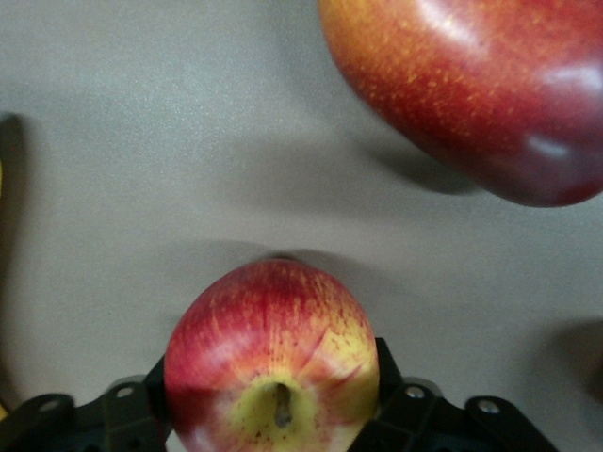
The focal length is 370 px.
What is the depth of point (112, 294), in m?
0.17
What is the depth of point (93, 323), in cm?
17.3
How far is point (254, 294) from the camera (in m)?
0.11
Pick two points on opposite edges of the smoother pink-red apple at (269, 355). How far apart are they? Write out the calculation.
Physical size ≈ 6.8 cm
Endpoints: (165, 355), (376, 355)
Size in the image = 376 - 165 = 211 px
